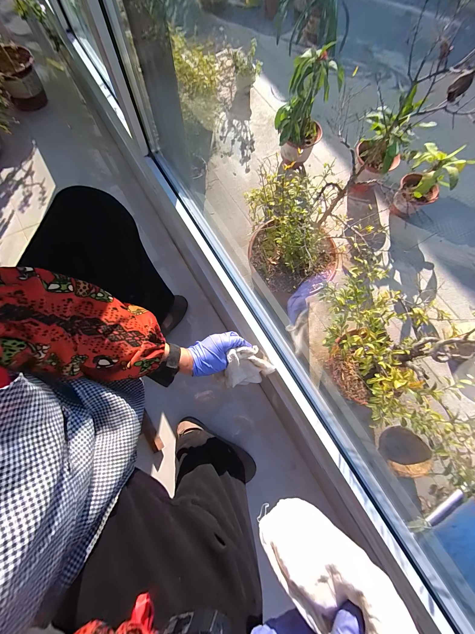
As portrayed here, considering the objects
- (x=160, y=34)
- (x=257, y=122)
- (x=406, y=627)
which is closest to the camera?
(x=406, y=627)

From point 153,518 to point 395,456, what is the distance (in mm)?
990

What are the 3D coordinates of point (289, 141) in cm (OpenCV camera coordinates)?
(26.9, -89.9, 121.5)

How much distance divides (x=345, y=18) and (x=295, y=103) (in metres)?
1.366

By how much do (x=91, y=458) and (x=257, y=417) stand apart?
1.004 m

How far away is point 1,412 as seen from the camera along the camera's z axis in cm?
19.6

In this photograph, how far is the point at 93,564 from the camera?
29.3 cm

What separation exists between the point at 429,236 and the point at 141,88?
1.566 meters

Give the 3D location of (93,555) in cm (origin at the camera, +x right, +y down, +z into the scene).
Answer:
(-18.2, 30.2, 30.0)

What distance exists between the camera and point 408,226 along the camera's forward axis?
1.274 metres

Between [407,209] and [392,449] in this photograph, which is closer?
[392,449]

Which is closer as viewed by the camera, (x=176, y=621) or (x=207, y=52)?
(x=176, y=621)

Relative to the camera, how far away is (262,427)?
1.166 metres

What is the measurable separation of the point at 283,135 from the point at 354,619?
1554mm

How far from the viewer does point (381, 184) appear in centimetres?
125.0

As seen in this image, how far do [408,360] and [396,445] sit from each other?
43.0 centimetres

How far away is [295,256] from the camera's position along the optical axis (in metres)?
0.844

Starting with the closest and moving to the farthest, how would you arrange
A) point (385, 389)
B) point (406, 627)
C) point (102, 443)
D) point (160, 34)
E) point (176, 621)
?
point (406, 627) → point (176, 621) → point (102, 443) → point (385, 389) → point (160, 34)

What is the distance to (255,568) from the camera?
33.9cm

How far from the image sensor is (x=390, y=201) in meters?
1.273

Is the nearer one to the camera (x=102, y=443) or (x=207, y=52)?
(x=102, y=443)

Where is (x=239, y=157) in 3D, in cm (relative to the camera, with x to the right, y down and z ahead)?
(1.0, -91.7, 136.2)

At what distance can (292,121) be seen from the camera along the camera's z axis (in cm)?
114.7
